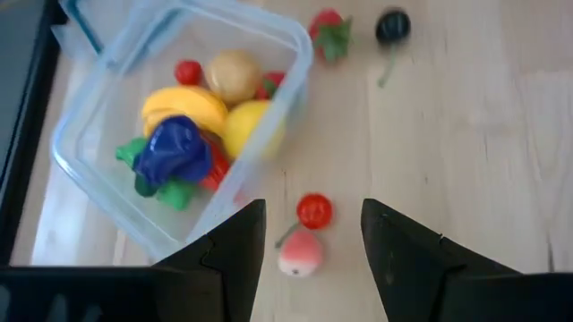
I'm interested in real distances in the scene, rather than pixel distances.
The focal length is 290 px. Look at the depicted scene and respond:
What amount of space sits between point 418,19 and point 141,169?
23.9cm

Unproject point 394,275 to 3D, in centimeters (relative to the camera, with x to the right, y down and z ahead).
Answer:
(2.9, 3.1, 8.0)

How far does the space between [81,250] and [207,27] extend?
0.25 m

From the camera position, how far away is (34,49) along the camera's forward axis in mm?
361

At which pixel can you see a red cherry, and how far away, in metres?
(314, 210), 0.198 metres

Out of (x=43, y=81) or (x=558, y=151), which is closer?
(x=558, y=151)

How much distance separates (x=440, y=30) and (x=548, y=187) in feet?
0.43

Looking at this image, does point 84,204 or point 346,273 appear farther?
point 84,204

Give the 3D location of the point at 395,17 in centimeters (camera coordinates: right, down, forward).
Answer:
(7.7, -10.7, 21.0)

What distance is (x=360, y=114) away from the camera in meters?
0.22

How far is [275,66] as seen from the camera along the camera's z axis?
25.5 cm

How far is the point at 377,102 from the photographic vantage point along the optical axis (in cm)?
22.0

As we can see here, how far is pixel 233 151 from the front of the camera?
21.4 cm

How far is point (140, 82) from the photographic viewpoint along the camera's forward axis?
0.30 m

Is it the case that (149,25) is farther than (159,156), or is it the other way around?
(149,25)

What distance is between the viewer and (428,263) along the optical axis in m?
0.06

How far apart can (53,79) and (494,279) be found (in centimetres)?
46.9

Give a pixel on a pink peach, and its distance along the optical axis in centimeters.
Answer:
[299,254], 18.9 centimeters

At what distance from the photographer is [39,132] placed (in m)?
0.34
